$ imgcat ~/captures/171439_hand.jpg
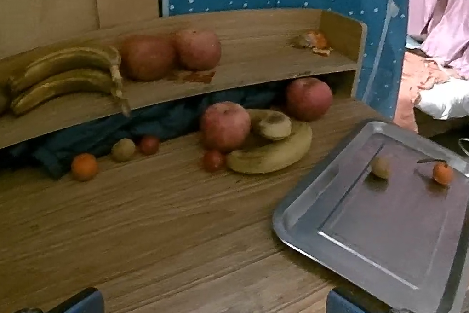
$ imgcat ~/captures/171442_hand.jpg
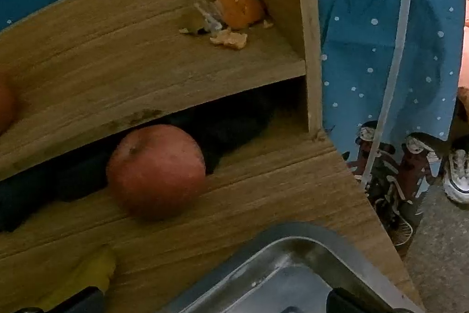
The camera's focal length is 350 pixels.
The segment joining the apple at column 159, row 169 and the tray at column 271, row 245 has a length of 80 millimeters.
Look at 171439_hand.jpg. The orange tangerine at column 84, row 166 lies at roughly 373 millimeters from the camera.
